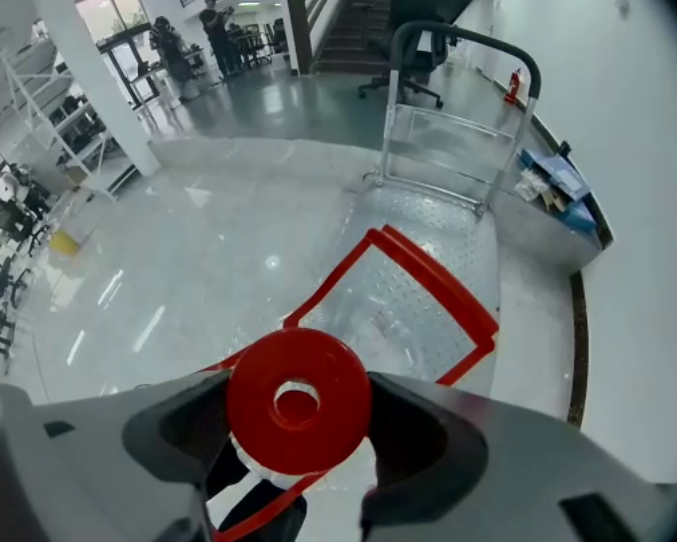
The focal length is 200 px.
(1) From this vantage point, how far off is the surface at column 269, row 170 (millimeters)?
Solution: roughly 1181 millimeters
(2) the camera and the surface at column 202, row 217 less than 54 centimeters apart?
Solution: no
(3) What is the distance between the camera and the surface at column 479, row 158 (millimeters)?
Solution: roughly 676 millimeters
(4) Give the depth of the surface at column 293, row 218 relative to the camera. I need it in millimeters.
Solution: roughly 1038 millimeters
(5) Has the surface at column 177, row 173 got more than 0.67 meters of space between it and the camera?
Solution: yes
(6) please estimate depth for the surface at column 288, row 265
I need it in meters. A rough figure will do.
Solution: roughly 0.90 meters
